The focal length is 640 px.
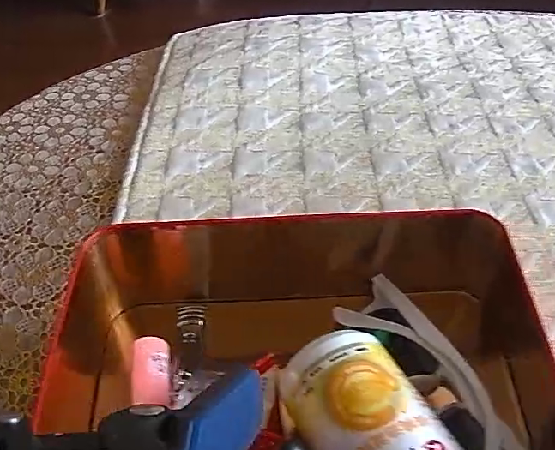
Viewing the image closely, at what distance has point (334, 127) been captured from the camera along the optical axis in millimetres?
431

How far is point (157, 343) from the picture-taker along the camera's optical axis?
26.7 cm

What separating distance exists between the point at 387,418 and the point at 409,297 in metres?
0.102

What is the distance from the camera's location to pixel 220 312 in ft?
1.004

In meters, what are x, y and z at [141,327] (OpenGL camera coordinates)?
(-0.066, -0.048, -0.302)

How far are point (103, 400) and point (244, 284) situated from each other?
0.085 metres

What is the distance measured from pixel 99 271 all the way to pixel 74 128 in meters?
0.218

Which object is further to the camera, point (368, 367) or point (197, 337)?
point (197, 337)

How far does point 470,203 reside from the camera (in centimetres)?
36.4

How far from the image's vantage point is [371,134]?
422 millimetres

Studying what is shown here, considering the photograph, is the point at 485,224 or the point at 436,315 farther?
the point at 436,315

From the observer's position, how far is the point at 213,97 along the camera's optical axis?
455 mm

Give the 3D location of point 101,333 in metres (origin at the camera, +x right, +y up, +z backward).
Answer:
(-0.081, -0.048, -0.283)

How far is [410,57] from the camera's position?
0.494 metres

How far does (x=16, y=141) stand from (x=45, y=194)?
7.9 centimetres

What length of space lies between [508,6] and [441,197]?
4.691ft

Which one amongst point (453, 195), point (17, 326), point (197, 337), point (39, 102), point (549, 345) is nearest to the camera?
point (549, 345)

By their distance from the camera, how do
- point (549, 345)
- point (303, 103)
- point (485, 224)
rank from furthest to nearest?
point (303, 103), point (485, 224), point (549, 345)

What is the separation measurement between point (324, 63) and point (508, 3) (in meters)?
1.327

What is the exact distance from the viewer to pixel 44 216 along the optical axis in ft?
1.280

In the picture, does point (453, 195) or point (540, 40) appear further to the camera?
point (540, 40)

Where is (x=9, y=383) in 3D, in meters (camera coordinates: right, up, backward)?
(-0.137, -0.077, -0.297)

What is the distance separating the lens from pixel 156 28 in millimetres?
1676
